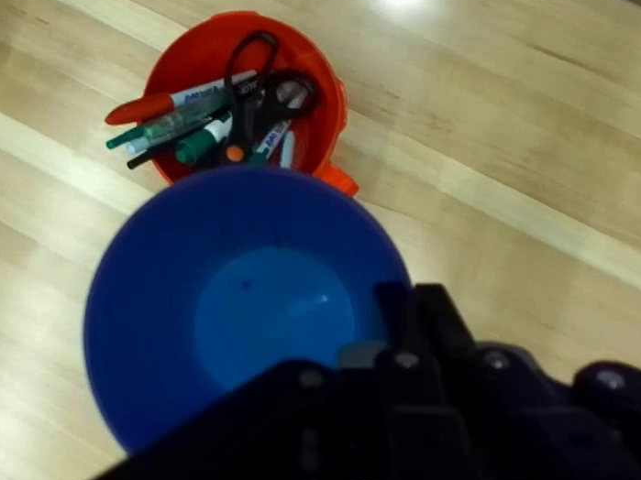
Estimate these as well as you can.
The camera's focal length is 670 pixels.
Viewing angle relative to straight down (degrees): 6 degrees
